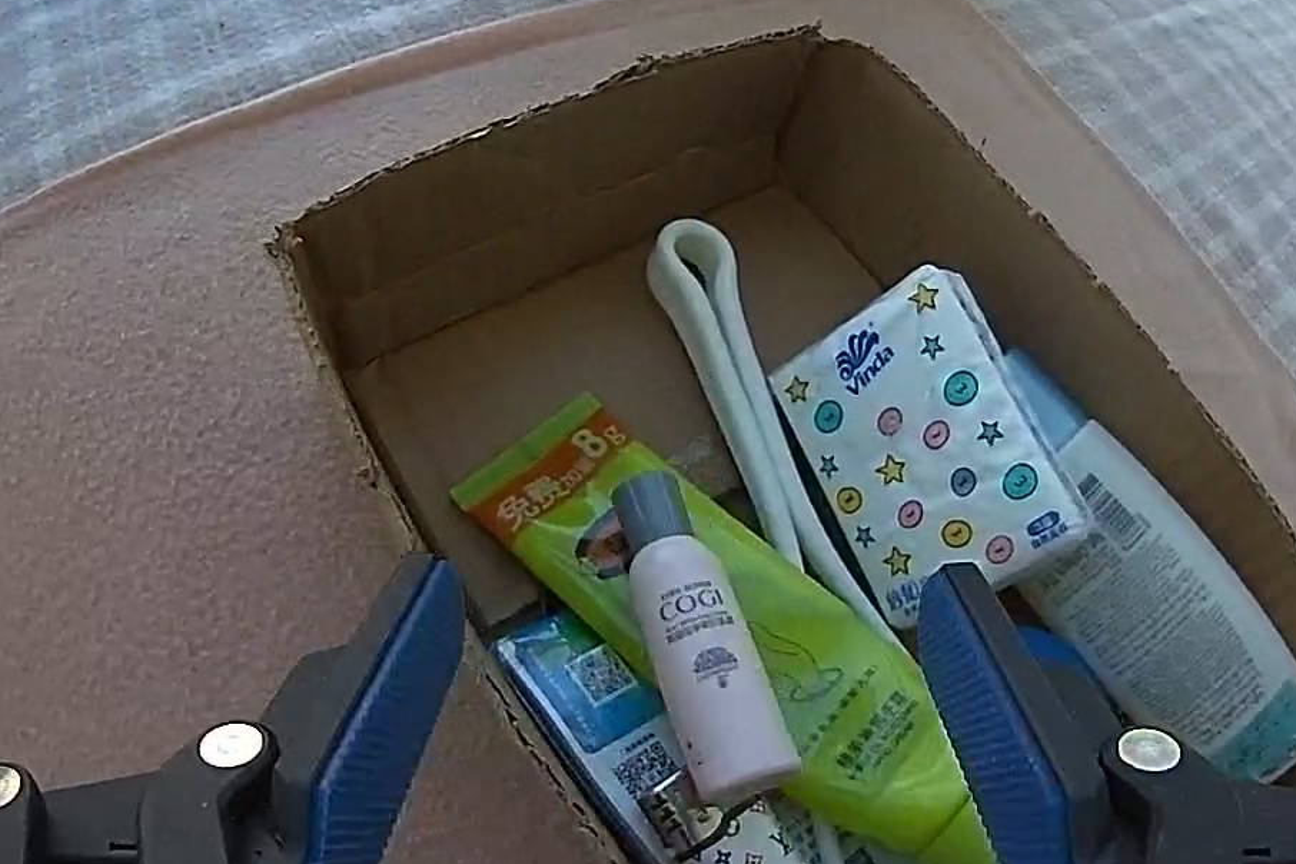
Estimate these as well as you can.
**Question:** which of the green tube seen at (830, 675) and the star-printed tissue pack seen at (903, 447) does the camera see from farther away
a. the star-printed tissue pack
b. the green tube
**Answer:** a. the star-printed tissue pack

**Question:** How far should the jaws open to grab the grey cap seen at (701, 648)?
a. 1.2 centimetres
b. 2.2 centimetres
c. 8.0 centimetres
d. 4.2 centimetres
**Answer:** b. 2.2 centimetres

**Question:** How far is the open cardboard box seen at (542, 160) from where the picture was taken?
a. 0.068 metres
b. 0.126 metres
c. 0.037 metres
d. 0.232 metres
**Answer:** d. 0.232 metres

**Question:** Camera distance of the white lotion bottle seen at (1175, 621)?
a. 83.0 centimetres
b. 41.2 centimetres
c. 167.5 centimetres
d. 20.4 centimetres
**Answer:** d. 20.4 centimetres

